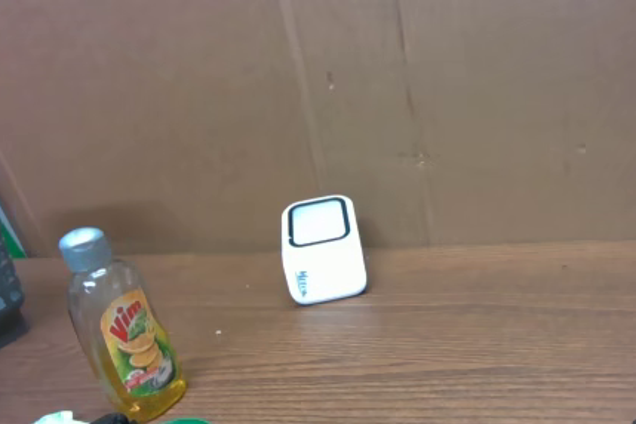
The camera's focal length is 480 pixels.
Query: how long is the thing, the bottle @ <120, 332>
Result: approx. 16.6 cm
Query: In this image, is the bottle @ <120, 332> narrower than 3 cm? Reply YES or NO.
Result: NO
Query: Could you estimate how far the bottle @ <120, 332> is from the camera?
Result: approx. 37.8 cm
